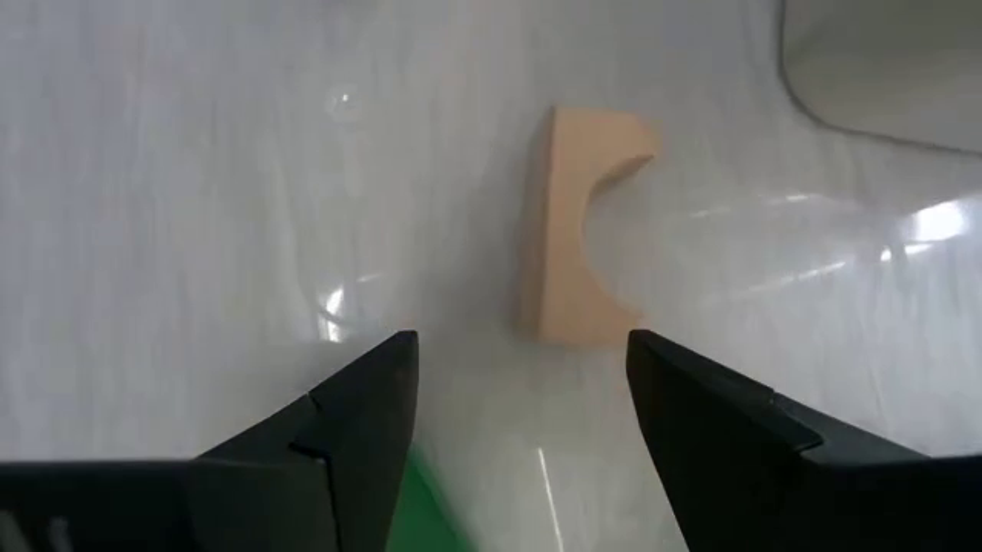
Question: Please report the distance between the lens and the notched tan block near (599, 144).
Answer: 13.4 centimetres

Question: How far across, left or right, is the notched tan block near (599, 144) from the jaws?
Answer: right by 1.9 centimetres

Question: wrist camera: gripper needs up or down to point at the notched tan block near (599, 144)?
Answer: up

